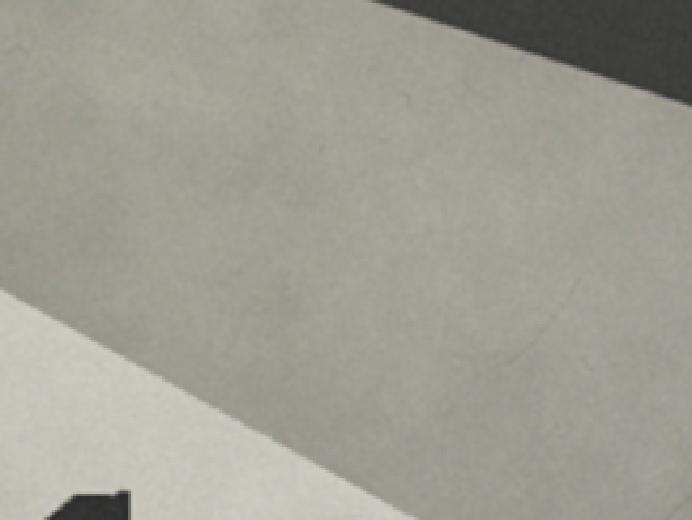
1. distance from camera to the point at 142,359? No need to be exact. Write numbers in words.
Twenty-five centimetres
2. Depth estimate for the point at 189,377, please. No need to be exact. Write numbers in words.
Twenty-five centimetres
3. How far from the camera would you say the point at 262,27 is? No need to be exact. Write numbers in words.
Twenty-four centimetres
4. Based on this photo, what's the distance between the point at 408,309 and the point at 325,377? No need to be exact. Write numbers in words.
Three centimetres
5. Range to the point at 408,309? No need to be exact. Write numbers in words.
Twenty-four centimetres
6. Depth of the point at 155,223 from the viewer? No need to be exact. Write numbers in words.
Twenty-five centimetres
